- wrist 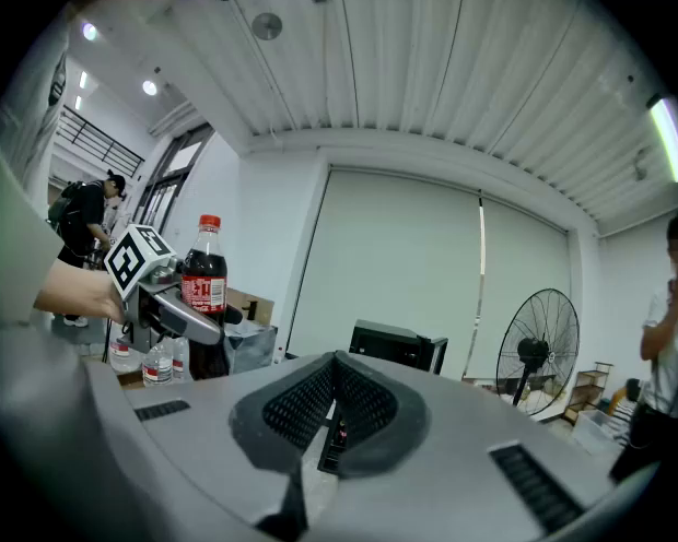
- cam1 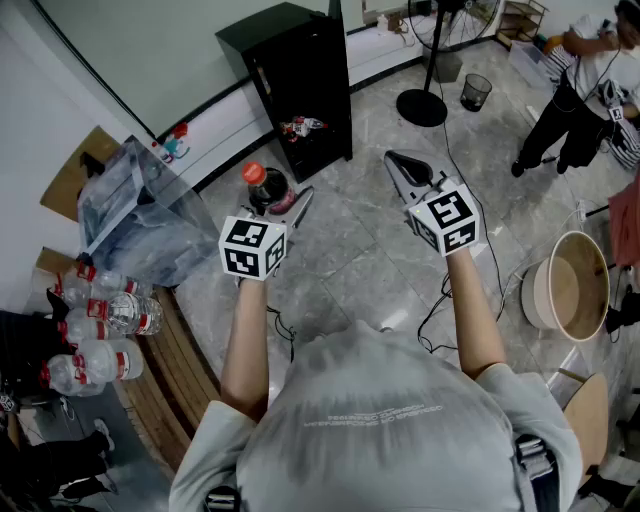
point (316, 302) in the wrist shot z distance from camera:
1.41m.
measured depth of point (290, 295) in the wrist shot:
1.33m.
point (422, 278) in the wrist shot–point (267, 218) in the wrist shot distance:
1.47m.
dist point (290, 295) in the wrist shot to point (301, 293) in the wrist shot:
0.13m.
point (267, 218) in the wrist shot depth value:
1.40m.
